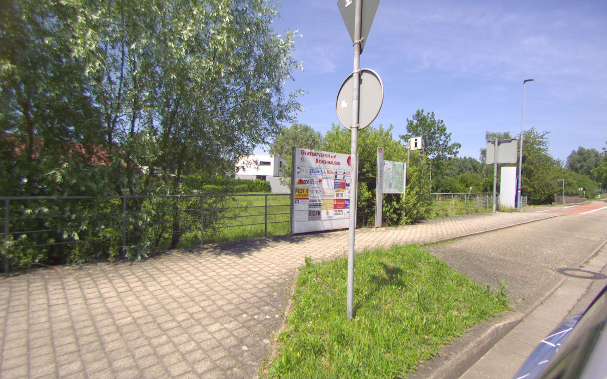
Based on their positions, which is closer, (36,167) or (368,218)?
(36,167)

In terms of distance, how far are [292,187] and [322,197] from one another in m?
1.05

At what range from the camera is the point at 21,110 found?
5.22m

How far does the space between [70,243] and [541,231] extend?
43.1 ft

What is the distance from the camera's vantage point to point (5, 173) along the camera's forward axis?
4.52 metres

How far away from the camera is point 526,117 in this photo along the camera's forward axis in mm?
20098

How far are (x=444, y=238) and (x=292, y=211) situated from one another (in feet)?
13.2

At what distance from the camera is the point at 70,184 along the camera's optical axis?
4.96 meters

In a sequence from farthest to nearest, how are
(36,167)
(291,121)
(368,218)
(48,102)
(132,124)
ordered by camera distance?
(368,218), (291,121), (132,124), (48,102), (36,167)

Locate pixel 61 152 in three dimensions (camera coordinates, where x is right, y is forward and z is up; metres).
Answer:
(-3.84, 5.07, 0.53)

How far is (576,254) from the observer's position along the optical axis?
23.4 feet

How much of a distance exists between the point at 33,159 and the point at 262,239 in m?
7.13

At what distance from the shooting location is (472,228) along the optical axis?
10.1 meters

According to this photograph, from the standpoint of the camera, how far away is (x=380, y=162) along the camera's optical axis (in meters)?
9.56

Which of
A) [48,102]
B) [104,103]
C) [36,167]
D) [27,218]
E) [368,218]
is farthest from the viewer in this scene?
[368,218]

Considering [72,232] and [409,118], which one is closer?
[72,232]

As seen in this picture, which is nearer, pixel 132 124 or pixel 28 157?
pixel 28 157

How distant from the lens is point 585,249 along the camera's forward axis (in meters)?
7.74

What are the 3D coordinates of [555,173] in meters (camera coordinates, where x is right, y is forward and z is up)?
(35.77, 43.83, 1.72)

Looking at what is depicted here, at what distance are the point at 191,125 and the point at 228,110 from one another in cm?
83

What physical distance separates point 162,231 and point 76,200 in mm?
1433

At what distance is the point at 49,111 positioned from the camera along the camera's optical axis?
5169mm

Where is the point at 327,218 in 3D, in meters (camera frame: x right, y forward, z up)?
(0.76, 8.45, -0.85)
